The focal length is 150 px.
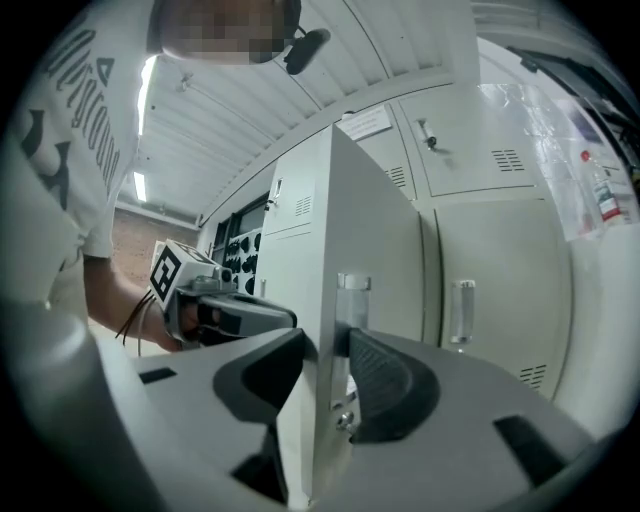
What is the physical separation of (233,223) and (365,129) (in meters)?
3.273

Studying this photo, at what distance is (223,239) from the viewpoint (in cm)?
315.2

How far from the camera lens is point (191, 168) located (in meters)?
1.845

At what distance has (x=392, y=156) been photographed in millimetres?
337

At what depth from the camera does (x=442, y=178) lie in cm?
25.8

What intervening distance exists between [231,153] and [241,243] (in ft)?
4.646

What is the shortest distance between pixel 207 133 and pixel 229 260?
211.6 centimetres

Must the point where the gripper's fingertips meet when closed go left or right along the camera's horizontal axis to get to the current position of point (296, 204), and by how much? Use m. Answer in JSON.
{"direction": "left", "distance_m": 0.088}

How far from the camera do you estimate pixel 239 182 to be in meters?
2.163

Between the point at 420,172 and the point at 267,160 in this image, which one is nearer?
the point at 420,172

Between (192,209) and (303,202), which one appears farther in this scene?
(192,209)

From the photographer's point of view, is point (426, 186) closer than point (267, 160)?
Yes

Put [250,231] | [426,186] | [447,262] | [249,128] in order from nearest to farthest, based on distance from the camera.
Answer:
[447,262] < [426,186] < [249,128] < [250,231]

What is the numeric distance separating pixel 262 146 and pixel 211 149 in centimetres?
77.0

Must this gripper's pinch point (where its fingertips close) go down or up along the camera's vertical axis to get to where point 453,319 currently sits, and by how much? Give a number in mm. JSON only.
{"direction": "down", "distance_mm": 61}

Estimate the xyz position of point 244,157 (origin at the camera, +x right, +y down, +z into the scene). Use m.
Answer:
(-1.146, -1.426, 1.840)

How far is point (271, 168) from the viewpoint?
181.1 centimetres

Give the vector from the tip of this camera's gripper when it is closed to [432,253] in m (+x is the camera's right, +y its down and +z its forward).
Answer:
(0.215, -0.057, 0.147)

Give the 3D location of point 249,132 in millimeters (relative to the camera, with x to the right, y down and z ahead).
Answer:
(-897, -1497, 1440)

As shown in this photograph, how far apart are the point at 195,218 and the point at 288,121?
12.816ft

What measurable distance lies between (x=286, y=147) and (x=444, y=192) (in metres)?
1.811

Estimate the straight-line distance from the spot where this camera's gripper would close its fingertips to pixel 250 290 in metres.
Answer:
2.080

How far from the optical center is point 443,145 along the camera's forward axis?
0.851ft

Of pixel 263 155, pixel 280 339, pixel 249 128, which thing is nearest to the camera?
pixel 280 339

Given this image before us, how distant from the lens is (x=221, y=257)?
2867mm

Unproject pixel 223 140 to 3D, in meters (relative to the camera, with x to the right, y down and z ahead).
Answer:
(-1.300, -1.500, 1.485)

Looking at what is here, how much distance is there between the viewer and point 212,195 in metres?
2.713
